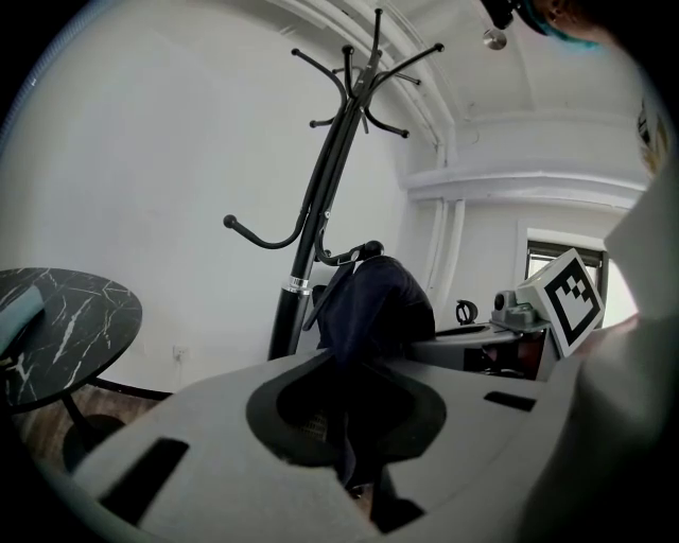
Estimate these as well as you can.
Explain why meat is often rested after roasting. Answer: Resting lets the juices settle back through the meat so that fewer run out when it is cut.
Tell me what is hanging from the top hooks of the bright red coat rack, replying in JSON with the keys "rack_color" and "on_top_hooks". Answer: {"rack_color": "black, not bright red", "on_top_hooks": "nothing"}
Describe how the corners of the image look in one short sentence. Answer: The corners are darkened by the rounded edge of a wide-angle view.
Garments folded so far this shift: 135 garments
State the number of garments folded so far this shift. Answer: So far this shift, 135 garments have been folded.
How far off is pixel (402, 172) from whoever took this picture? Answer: 56.5 inches.
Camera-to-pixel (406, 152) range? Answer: 56.6 inches.
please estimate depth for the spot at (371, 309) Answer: 4.0 inches.
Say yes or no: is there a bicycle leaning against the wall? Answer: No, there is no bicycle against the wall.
